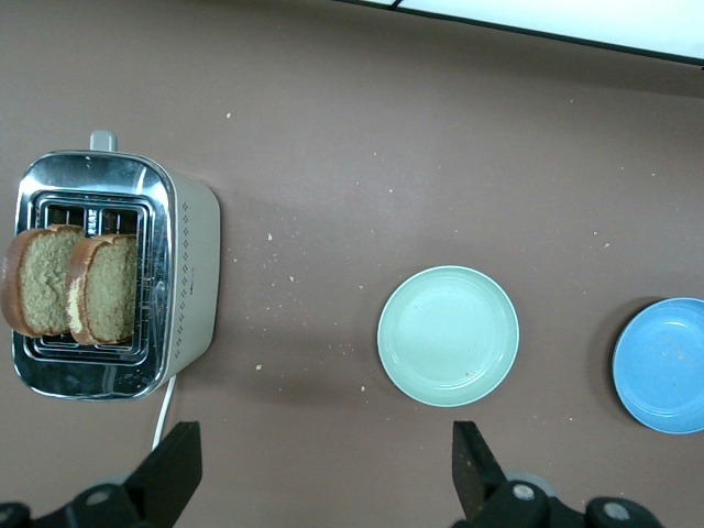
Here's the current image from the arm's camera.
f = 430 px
[request] Is the toaster at (101, 189) most distant from the right or left edge of the photo?
[reply] right
[request] If you scatter-plot the objects' pixel coordinates on matplotlib's default y-up axes without inverting them, which of the toaster at (101, 189) or the slice at (101, 281) is plotted lower?
[reply] the toaster
